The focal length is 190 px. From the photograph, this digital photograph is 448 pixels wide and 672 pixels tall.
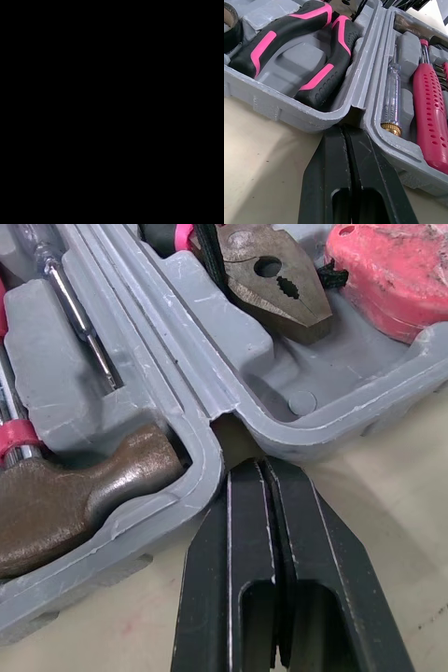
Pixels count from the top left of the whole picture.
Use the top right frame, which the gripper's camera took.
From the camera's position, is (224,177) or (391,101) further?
(391,101)

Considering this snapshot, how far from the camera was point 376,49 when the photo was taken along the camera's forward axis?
0.137 metres

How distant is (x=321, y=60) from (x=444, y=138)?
8.4 centimetres

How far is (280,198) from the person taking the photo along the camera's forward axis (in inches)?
2.94

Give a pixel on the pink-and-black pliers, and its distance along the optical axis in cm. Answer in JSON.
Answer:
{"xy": [277, 38], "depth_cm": 10.1}

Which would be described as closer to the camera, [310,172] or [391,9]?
[310,172]

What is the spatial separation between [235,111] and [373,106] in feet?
0.223

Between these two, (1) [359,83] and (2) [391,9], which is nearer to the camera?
(1) [359,83]

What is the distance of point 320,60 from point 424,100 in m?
0.073

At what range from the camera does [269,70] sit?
103mm

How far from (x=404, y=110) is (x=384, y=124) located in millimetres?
25

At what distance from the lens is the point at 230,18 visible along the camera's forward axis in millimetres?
99

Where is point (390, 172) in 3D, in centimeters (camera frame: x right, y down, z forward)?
(1.8, 2.1, 6.6)

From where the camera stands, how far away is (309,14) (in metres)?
0.125

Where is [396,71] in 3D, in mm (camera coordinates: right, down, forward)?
(43, -29, 137)

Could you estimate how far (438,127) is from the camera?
0.111 m

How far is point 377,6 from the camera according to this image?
193 millimetres

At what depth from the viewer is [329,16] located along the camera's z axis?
14.2cm
